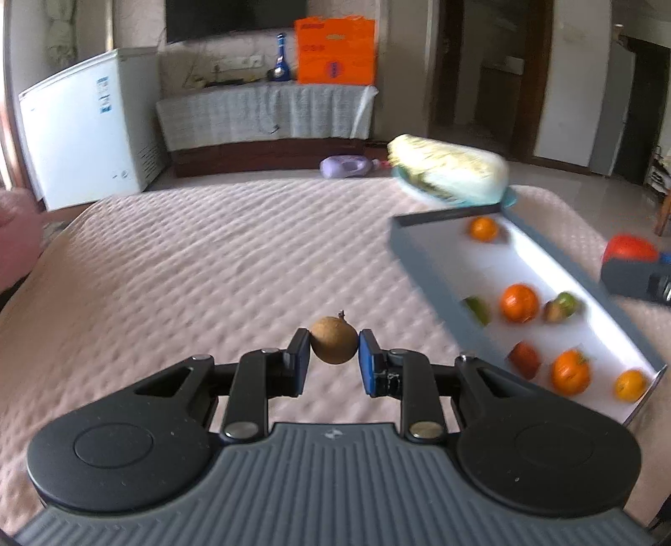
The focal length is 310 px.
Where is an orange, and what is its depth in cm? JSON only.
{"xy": [569, 374], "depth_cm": 18.2}
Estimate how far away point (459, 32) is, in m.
2.396
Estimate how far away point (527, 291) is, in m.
0.250
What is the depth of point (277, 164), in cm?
169.7
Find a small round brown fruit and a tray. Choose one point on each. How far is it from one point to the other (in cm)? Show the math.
Small round brown fruit: at (334, 340), depth ≈ 14.3 cm
Tray: at (451, 266), depth ≈ 32.9 cm
Gap across the image ≈ 13.2 cm
Depth gap = 32.9 - 14.3 = 18.6 cm
Distance = sqrt(gap across the image^2 + depth gap^2) = sqrt(13.2^2 + 18.6^2) = 22.8 cm
